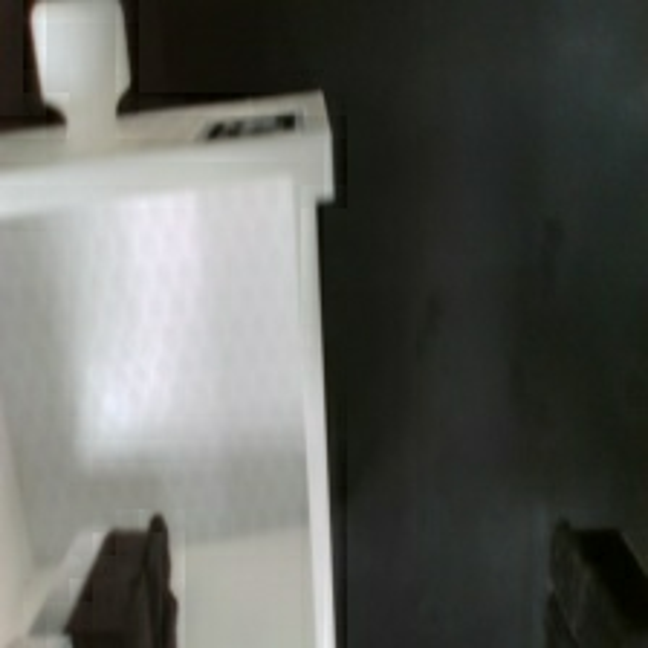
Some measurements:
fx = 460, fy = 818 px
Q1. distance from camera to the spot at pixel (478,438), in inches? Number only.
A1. 6.2

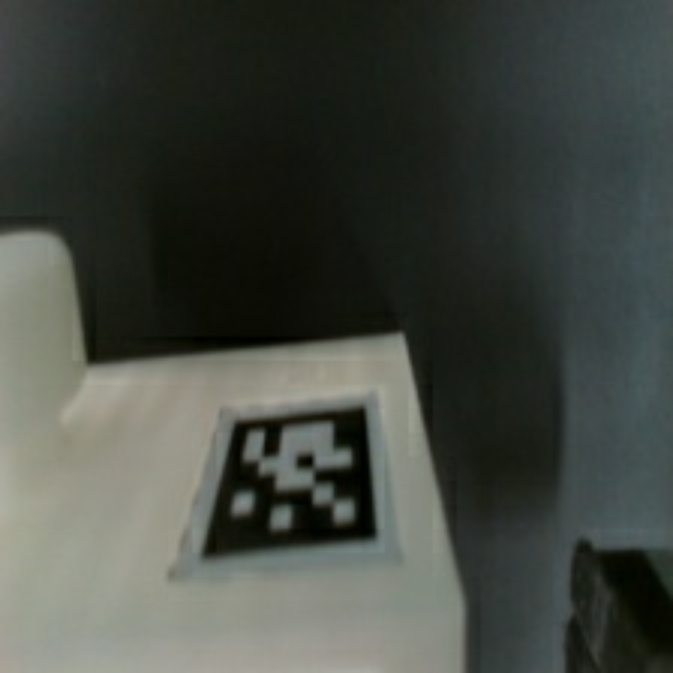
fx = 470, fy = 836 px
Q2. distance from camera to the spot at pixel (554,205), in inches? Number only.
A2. 3.3

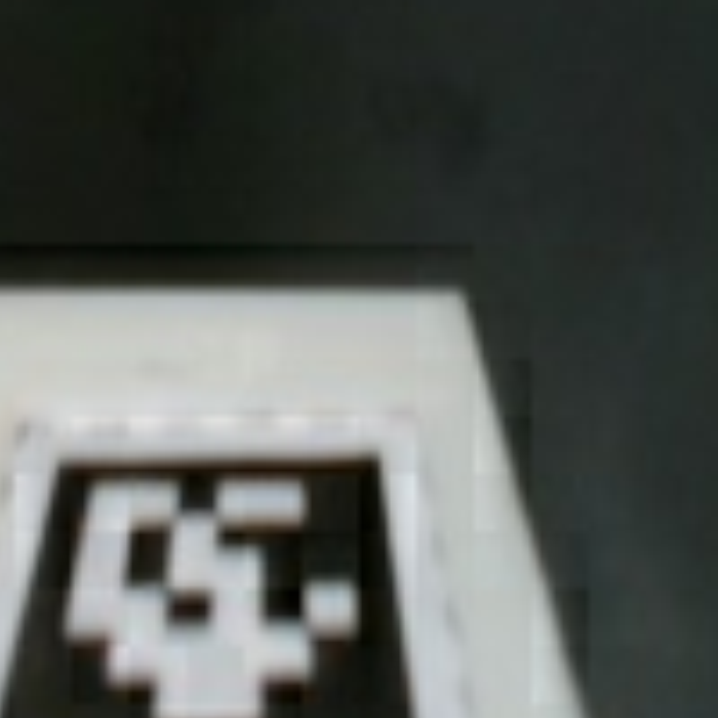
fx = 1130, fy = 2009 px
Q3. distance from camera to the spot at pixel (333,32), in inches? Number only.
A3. 5.3

